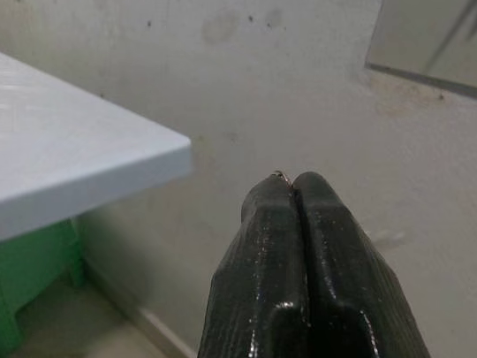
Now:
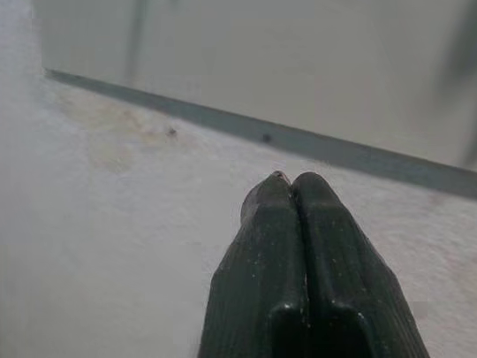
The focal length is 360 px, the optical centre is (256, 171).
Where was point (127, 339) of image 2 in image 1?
hidden
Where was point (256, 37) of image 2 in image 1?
out of view
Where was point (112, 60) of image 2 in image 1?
[399, 55]
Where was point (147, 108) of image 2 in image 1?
[411, 79]
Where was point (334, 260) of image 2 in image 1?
on the gripper
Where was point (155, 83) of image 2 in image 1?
[422, 67]
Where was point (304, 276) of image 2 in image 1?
on the gripper
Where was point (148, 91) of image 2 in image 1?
[416, 71]
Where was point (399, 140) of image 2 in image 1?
out of view
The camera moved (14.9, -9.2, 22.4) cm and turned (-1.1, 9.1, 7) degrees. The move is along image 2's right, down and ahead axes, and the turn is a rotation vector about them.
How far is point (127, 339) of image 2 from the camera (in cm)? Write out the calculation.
Same point in image 1: hidden, so can't triangulate
Estimated depth ≈ 29.1 cm
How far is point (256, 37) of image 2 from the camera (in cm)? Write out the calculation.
Same point in image 1: out of view, so can't triangulate
Estimated depth ≈ 13.8 cm
